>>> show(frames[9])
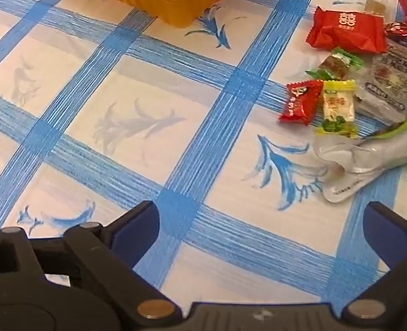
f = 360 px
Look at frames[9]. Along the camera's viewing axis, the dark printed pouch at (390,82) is 23.9 cm out.
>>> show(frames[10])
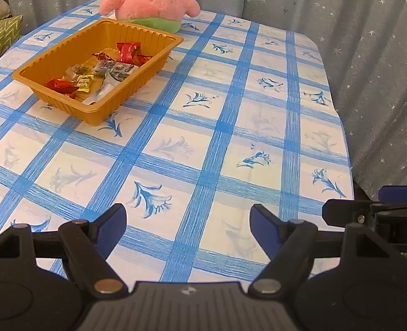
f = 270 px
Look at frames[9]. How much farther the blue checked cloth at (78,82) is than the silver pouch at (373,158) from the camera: 6.3 cm.
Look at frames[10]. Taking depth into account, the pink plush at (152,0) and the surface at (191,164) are 39.5 cm apart.
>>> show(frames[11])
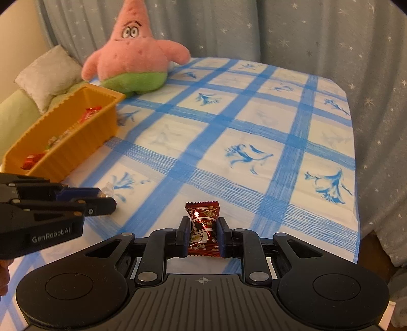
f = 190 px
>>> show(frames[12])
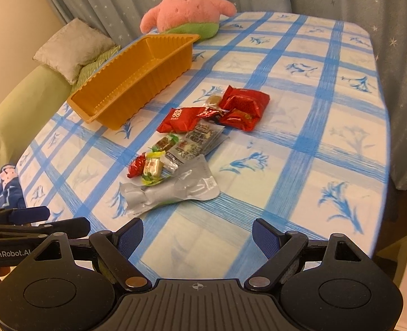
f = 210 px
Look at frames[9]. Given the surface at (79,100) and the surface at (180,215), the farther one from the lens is the surface at (79,100).
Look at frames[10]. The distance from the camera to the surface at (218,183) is 36.7 cm.
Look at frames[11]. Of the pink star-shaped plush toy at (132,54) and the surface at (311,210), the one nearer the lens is the surface at (311,210).
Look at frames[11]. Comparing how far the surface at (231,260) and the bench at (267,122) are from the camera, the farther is the bench at (267,122).
